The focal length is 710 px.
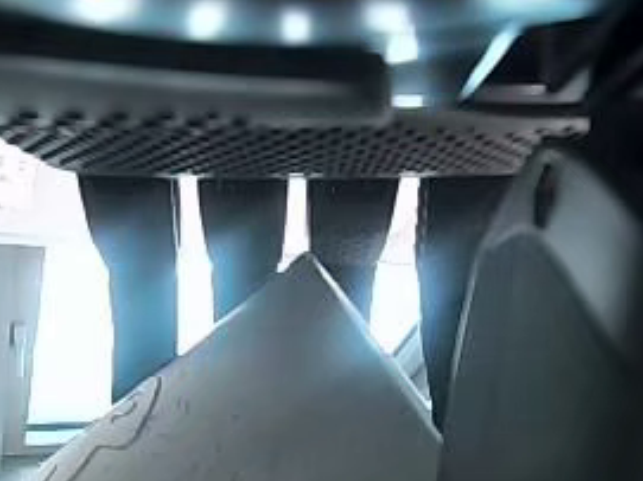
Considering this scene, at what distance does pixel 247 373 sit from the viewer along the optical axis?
10.0 centimetres

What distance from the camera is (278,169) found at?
0.303 feet

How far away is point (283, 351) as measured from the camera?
0.331 feet

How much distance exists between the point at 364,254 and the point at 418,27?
0.258 ft

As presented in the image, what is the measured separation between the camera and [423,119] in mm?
68

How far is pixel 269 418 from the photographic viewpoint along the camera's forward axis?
0.10 metres

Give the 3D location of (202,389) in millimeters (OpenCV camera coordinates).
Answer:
(-17, 22, 101)

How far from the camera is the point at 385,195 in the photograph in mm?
119

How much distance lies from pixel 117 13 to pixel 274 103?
14 millimetres

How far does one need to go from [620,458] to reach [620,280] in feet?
0.04

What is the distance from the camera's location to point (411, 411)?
89mm

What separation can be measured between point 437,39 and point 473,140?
20 millimetres

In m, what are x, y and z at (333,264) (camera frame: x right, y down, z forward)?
(0.002, 0.004, 0.130)

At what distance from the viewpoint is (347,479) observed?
91 mm

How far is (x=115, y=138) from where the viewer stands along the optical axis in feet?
0.24

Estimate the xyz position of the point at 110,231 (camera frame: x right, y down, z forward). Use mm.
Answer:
(-35, -2, 118)
